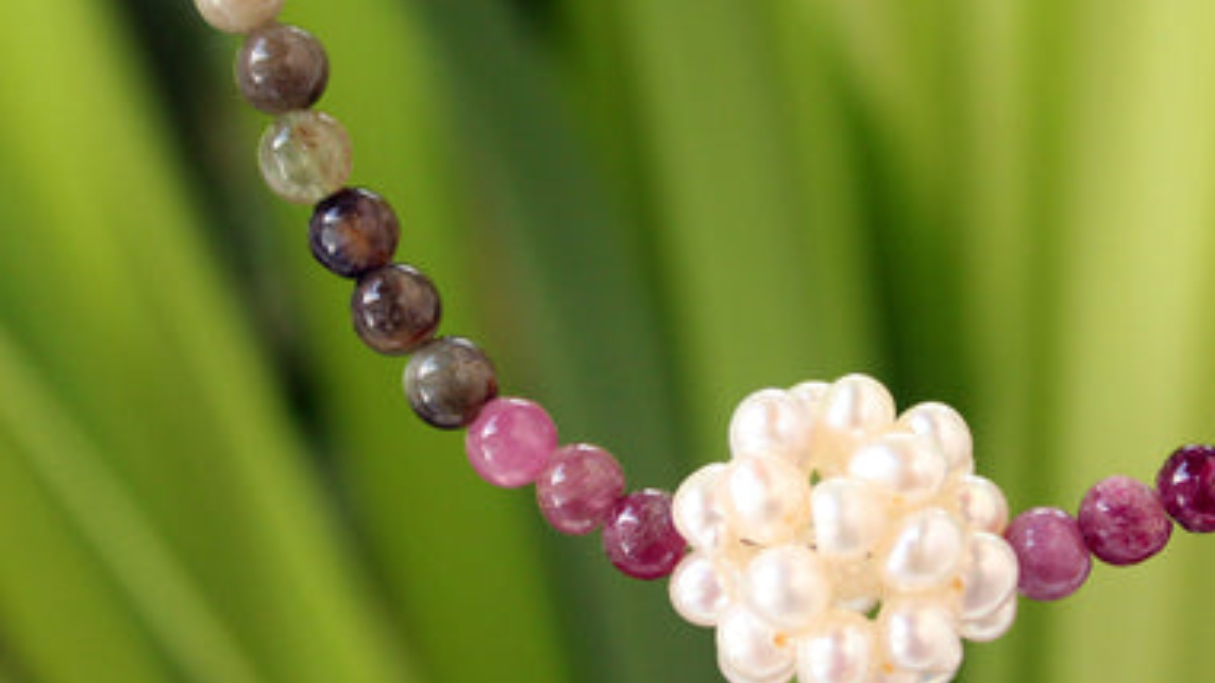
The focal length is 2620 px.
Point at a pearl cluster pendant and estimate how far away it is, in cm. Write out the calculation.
Position in the image: (843, 547)
Edge pixels: (709, 464), (996, 636)
Size in the image = √((996 − 709)² + (636 − 464)²) = 335 px
Physical size ≈ 1.5 cm
Depth = focal length × physical size / size in the image = 2620 × 1.5 / 335 = 11.7 cm
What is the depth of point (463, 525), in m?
0.157
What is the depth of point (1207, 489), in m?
0.122
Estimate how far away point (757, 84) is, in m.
0.125
